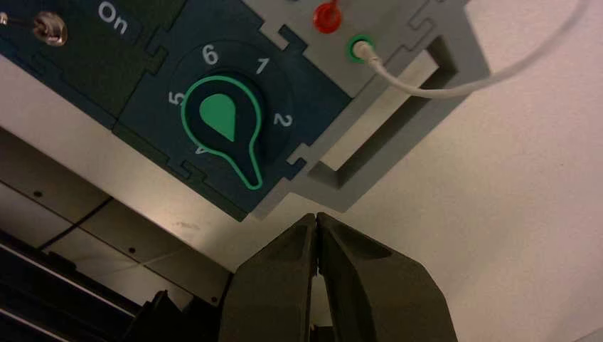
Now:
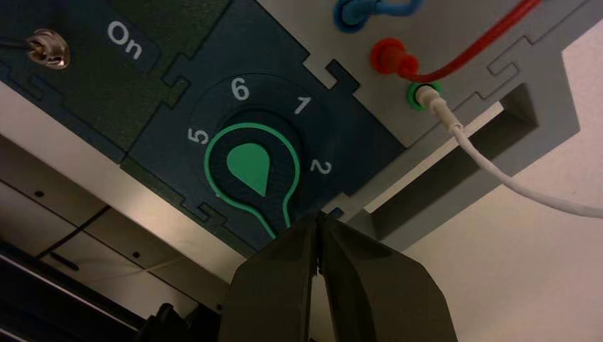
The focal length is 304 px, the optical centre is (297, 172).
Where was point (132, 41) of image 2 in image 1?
[119, 18]
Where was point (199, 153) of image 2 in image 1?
[177, 111]
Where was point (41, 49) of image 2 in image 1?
[43, 27]
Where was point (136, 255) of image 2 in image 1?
[131, 250]
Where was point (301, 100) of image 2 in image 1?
[260, 61]
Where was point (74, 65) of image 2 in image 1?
[70, 41]
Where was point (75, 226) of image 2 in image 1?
[71, 223]
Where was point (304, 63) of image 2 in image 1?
[260, 29]
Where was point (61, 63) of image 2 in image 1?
[60, 40]
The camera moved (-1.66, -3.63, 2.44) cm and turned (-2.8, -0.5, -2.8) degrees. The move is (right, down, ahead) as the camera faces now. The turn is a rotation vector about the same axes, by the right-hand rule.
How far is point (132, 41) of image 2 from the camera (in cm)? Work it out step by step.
In image 1: (119, 18)
Lens distortion: small
Without the rotation = (119, 18) rotated by (2.8, 0.5, 2.8) degrees = (126, -9)
Parallax in y = -9 - 41 = -50 px
Pixels from centre = -9 - 172 = -181 px
Depth = (focal length * move down - pixels from centre * move ahead) / parallax = (304 * (-3.63) - (-181) * 2.44) / (-50) = (-1103.52 - (-441.64)) / (-50) = -661.88 / (-50) = 13.2 cm
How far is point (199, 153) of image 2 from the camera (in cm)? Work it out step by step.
In image 1: (177, 111)
Lens distortion: small
Without the rotation = (177, 111) rotated by (2.8, 0.5, 2.8) degrees = (182, 90)
Parallax in y = 90 - 153 = -63 px
Pixels from centre = 90 - 172 = -82 px
Depth = (focal length * move down - pixels from centre * move ahead) / parallax = (304 * (-3.63) - (-82) * 2.44) / (-63) = (-1103.52 - (-200.08)) / (-63) = -903.44 / (-63) = 14.3 cm
